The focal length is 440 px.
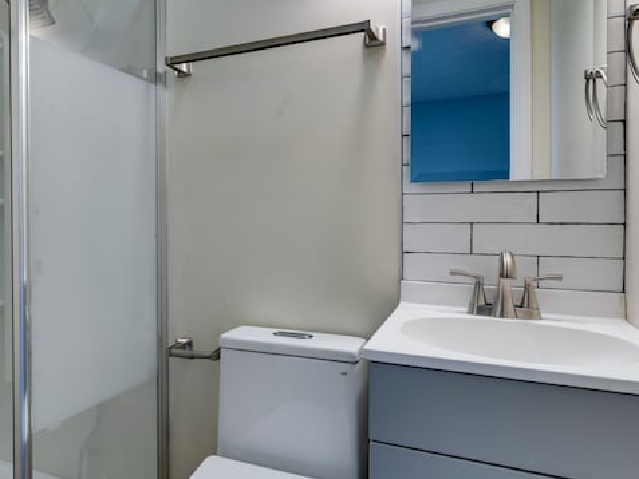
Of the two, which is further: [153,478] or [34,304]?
[153,478]

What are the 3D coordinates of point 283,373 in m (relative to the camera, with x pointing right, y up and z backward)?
(-0.10, -0.35, -1.17)

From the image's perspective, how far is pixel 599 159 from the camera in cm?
109

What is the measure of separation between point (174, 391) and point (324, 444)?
0.64m

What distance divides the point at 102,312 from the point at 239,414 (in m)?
0.51

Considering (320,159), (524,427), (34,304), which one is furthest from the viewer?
(320,159)

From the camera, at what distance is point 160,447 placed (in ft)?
4.88

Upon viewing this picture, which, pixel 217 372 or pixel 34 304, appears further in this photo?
pixel 217 372

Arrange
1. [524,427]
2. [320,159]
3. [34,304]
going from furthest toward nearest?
[320,159] → [34,304] → [524,427]

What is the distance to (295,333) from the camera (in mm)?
1248

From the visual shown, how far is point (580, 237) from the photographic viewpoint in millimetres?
1105

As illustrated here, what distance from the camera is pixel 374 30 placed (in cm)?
120

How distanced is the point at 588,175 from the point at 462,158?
0.29 m

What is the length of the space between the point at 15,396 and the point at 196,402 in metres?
0.56

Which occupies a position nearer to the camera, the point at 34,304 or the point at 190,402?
the point at 34,304

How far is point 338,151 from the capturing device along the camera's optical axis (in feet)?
4.19

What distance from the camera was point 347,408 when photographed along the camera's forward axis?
1105mm

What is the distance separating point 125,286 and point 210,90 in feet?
2.26

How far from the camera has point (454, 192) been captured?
1184 mm

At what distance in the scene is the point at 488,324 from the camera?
108cm

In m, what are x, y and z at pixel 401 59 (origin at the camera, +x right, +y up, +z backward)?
(0.22, 0.49, -1.21)

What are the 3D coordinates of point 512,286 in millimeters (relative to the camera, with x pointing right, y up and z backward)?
(474, -117, -1129)

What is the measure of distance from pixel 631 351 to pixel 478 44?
79 centimetres
